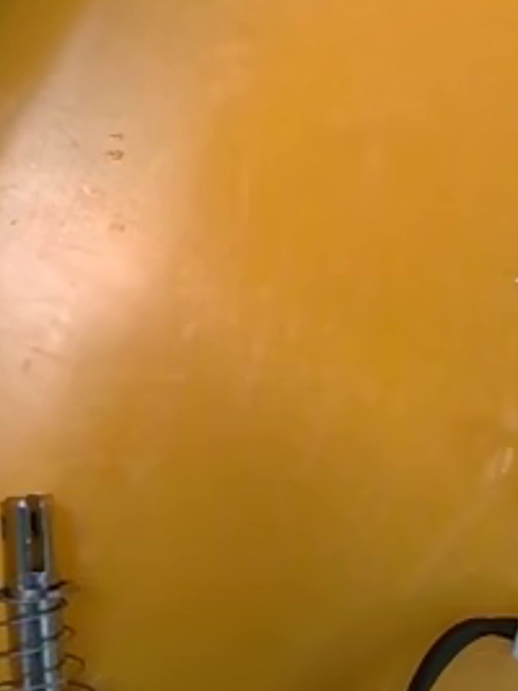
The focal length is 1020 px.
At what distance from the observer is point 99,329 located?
113 mm

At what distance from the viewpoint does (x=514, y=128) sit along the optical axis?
0.396ft

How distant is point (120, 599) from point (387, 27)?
0.071 metres

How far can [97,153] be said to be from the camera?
11.4 cm

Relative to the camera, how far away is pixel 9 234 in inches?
4.42

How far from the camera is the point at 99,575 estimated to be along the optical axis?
111mm

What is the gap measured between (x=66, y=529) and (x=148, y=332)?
0.078ft

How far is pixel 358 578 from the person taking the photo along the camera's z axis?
11.5 cm

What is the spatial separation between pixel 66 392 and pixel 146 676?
33 mm

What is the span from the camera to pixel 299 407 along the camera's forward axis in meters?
0.116

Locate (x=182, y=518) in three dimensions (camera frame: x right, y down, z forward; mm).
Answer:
(-9, 19, 113)

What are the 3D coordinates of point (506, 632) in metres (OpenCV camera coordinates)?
(0.027, 0.032, 0.116)

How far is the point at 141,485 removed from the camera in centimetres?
11.3

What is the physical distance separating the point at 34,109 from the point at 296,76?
30 millimetres
